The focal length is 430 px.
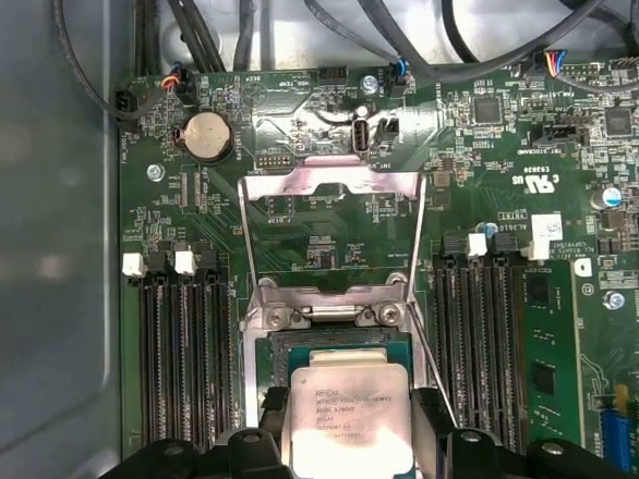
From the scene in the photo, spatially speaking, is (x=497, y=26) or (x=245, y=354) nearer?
(x=245, y=354)

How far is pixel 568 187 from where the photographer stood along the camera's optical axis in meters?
0.186

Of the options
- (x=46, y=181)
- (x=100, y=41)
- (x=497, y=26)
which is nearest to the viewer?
(x=46, y=181)

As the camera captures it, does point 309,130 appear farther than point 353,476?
Yes

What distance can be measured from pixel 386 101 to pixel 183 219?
0.102 meters

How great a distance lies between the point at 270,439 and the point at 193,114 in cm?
13.9

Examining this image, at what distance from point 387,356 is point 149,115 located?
0.143 m

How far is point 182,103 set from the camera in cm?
19.0

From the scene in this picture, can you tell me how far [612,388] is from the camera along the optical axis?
180 millimetres

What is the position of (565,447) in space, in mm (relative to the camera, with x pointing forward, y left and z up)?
(104, -60, -51)

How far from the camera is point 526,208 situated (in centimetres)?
18.6

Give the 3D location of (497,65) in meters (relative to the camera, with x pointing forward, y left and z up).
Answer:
(0.182, -0.076, 0.074)

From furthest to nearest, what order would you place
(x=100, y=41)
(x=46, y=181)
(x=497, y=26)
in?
(x=497, y=26) > (x=100, y=41) > (x=46, y=181)

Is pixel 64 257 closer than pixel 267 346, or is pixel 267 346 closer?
pixel 64 257

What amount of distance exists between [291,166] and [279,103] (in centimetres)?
2.8

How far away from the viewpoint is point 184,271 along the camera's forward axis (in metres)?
0.168

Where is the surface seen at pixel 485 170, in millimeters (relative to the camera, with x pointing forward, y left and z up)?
(187, -72, 30)

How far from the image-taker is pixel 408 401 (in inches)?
6.13

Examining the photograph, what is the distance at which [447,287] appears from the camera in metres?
0.181

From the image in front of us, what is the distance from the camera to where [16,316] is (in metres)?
0.127

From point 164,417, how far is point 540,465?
0.467ft

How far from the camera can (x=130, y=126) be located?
18.8 cm

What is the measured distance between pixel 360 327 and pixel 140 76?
0.505 feet
